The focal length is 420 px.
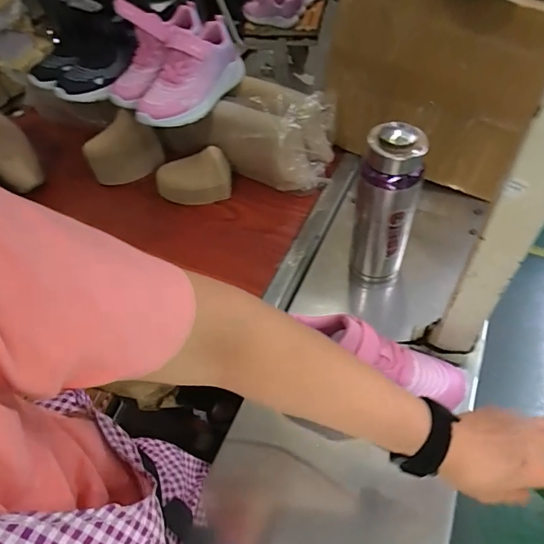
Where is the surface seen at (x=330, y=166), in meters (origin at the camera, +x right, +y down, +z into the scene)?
(0.105, -0.190, 0.757)

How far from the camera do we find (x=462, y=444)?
13.34 inches

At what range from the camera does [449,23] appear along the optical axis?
0.605 m

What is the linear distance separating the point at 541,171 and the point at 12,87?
180.2cm

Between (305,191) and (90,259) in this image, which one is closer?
(90,259)

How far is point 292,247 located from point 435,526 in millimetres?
403

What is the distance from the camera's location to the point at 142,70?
0.718m

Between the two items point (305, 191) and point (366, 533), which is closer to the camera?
point (366, 533)

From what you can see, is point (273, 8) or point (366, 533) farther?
point (273, 8)

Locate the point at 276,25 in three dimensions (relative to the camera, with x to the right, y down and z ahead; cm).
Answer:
(1.6, -93.5, 159.5)

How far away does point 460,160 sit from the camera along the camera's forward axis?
0.695 m

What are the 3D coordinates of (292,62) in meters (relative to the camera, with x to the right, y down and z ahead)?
(0.094, -0.961, 1.933)

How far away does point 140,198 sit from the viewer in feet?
2.582

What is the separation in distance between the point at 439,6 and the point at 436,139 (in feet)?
0.612

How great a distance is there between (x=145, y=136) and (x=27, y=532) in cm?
66.8

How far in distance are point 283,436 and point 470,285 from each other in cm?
28.1

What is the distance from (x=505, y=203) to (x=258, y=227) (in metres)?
0.423

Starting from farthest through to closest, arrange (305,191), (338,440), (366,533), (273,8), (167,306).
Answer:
(273,8)
(305,191)
(338,440)
(366,533)
(167,306)

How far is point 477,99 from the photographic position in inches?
24.52

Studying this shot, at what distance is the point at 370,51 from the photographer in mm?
687

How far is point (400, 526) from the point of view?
45.9cm

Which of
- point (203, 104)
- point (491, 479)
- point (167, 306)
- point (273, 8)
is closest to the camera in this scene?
point (167, 306)

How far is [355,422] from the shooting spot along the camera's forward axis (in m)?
0.334
